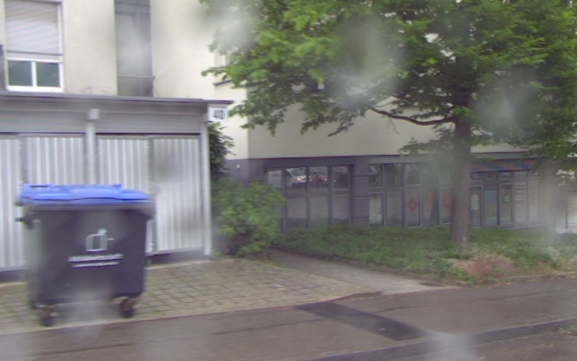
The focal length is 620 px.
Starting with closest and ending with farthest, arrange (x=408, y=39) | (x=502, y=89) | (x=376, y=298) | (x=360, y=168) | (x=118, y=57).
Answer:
(x=376, y=298), (x=408, y=39), (x=502, y=89), (x=360, y=168), (x=118, y=57)

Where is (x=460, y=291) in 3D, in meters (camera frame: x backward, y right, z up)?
(-8.24, 2.24, -1.40)

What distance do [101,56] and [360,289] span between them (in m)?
10.8

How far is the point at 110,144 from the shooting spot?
8.41 metres

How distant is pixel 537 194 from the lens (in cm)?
2026

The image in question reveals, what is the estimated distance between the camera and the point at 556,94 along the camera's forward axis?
10.8 m

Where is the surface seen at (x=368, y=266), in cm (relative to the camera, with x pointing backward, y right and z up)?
(-1030, 131, -135)

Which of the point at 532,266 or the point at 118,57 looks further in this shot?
the point at 118,57

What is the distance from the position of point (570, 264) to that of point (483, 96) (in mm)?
3060

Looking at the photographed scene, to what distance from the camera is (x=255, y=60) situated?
9.21 metres

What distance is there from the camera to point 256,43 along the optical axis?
9.48 metres

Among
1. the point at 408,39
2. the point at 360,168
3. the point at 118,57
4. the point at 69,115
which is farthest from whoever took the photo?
the point at 118,57

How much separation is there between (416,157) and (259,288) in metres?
10.3

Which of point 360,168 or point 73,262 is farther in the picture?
point 360,168

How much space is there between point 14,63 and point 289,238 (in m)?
8.15

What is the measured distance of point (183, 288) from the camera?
24.7 feet

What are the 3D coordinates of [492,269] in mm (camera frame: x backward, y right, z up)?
(-9557, 3079, -1293)

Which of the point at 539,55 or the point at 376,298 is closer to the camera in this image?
the point at 376,298

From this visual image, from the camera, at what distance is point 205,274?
27.9 ft

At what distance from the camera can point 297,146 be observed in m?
14.5

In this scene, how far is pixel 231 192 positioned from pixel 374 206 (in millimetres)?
7196

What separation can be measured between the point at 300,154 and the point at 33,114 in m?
7.66

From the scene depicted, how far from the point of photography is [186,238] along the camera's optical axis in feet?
29.7
